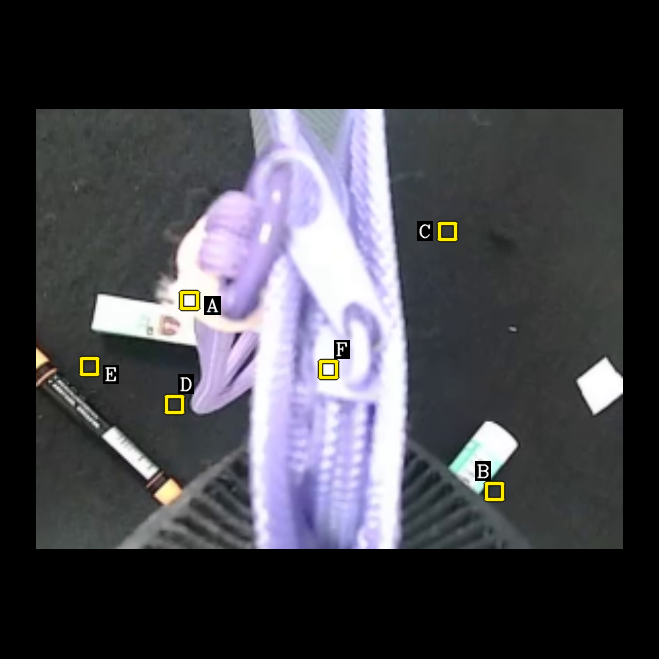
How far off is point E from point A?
about 0.055 metres
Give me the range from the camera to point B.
about 0.319 metres
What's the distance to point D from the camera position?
about 0.301 metres
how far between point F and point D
about 0.218 metres
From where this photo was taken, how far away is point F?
about 0.098 metres
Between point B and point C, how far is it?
about 0.140 metres
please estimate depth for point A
about 0.307 metres
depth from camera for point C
about 0.332 metres
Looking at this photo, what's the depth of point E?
about 0.298 metres
